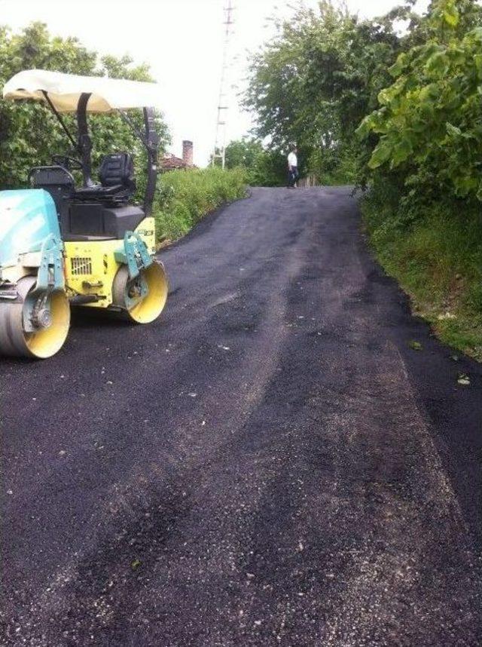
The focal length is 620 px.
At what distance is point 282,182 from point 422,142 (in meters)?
28.7

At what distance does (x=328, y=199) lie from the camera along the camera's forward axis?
2002 centimetres

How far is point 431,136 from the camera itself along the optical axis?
197 inches

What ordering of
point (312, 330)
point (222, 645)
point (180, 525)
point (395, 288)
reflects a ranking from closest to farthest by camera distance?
point (222, 645) → point (180, 525) → point (312, 330) → point (395, 288)

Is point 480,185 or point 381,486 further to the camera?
point 480,185

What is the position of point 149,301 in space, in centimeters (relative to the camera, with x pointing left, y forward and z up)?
(108, 739, 26)

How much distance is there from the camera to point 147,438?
4.17 m

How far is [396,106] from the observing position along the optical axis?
4832 millimetres

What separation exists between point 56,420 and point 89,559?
1665 mm

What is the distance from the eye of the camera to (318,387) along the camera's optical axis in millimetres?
5207

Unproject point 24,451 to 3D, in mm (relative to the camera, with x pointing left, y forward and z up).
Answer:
(1364, 3926, -804)

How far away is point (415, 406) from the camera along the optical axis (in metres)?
4.91

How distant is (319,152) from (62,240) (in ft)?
84.7

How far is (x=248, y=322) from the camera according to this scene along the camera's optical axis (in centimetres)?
731

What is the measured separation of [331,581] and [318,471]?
1.02 m

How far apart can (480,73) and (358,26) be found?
9.00 m

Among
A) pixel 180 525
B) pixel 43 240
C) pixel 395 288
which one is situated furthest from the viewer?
pixel 395 288

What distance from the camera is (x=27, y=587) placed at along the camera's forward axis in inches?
107

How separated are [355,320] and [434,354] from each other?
1.41 m

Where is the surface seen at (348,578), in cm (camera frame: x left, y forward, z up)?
(-49, 284, -116)

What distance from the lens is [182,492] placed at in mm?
3537

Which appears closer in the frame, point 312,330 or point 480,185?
point 480,185

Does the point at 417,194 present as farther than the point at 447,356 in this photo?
Yes
